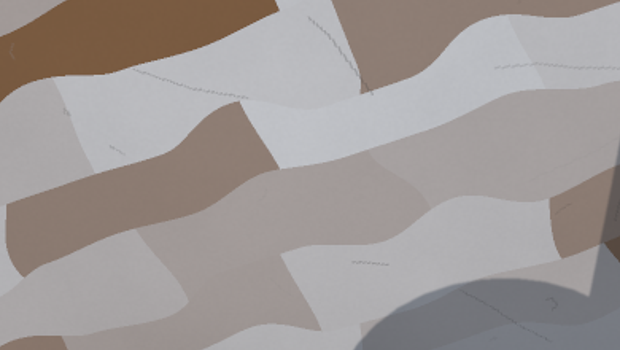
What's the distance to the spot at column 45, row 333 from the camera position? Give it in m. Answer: 0.220
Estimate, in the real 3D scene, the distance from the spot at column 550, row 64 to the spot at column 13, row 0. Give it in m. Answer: 0.093
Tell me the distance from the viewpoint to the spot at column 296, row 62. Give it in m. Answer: 0.188
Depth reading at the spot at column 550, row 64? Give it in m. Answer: 0.184
